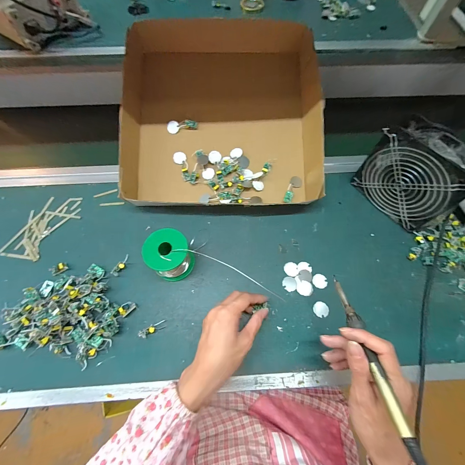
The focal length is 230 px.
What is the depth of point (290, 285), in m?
0.40
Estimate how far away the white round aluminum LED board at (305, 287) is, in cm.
40.0
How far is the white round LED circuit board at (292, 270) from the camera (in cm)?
41.1
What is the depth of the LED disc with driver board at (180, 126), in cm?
49.0
